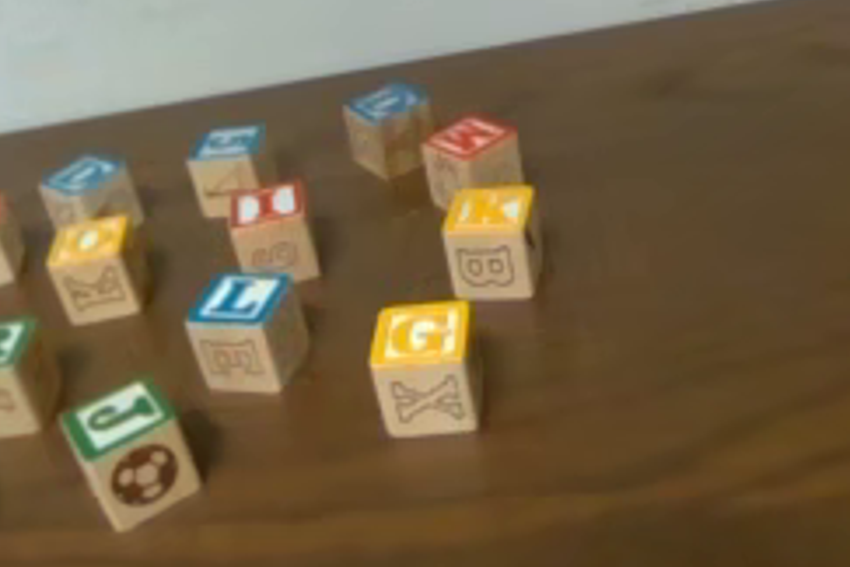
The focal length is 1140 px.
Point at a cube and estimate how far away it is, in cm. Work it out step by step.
Pixel: (127, 439)
Edges: (106, 397), (163, 510)
Apparent size = √((163 - 106)² + (510 - 397)²) = 127 px
True size ≈ 3.9 cm
Depth = focal length × true size / apparent size = 1140 × 3.9 / 127 = 35.0 cm
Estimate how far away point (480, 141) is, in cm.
45.5
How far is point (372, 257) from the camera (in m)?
0.456
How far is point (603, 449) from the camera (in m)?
0.340
